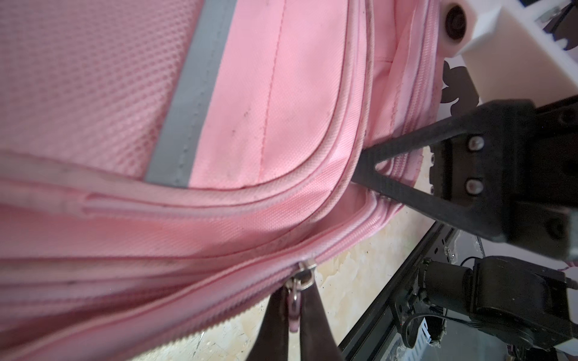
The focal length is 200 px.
Judging by eye, the spot at x=328, y=137 is eight centimetres from the camera.
Along the optical axis, the spot at x=383, y=69 is offset behind the spot at x=330, y=143 by four centimetres.
For the spot at x=274, y=12 versus the spot at x=420, y=12, the deeper object is the spot at x=420, y=12.
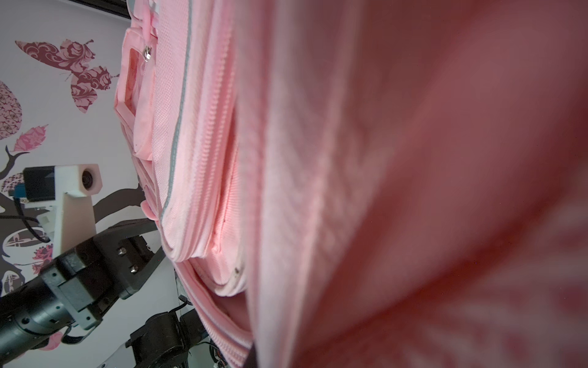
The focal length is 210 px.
Judging by eye, the spot at x=119, y=153 is sixty-two centimetres from the camera.
Along the optical axis, the spot at x=101, y=21 is offset behind the spot at x=138, y=87 by thirty-five centimetres.
For the spot at x=265, y=330 versus the spot at x=201, y=279, the deeper object is the spot at x=201, y=279.
